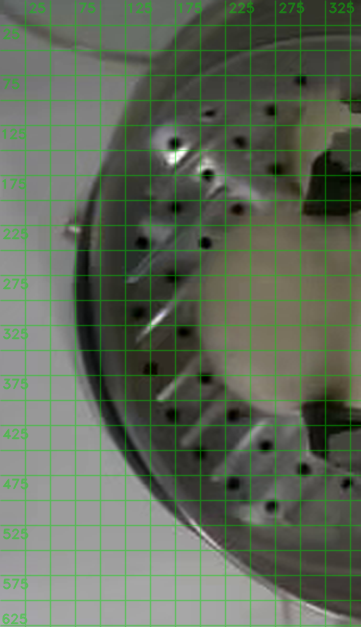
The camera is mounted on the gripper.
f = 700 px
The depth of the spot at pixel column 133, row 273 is 34 centimetres.
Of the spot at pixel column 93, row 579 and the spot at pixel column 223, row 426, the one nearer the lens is the spot at pixel column 223, row 426.
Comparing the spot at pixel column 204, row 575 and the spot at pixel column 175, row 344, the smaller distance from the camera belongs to the spot at pixel column 175, row 344.
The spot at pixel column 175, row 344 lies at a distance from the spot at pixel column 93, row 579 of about 21 centimetres.
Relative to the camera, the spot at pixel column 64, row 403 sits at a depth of 47 centimetres.
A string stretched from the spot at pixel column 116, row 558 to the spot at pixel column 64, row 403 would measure 11 centimetres.
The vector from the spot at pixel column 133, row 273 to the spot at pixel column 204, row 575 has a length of 25 centimetres.
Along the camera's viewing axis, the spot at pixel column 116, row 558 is 47 centimetres out.
